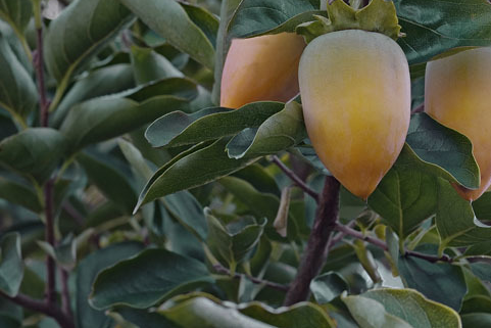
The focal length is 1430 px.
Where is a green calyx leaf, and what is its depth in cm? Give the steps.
Pixel: (354, 19)
Opposite edges: (298, 26), (396, 16)
Span in the image = sqrt((396 - 298)^2 + (26 - 16)^2) = 99 px
Physical span ≈ 4.7 cm
Distance = focal length * physical span / span in the image = 1430 * 4.7 / 99 = 67.9 cm
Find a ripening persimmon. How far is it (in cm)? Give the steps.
Pixel: (355, 104)
Opposite edges: (337, 2), (363, 198)
Span in the image = sqrt((363 - 337)^2 + (198 - 2)^2) = 198 px
Physical span ≈ 9.1 cm
Distance = focal length * physical span / span in the image = 1430 * 9.1 / 198 = 65.7 cm
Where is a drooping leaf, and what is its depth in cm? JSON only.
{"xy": [440, 14], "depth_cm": 70.3}
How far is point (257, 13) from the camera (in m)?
0.678
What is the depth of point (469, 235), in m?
0.766
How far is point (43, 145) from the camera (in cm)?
90.2
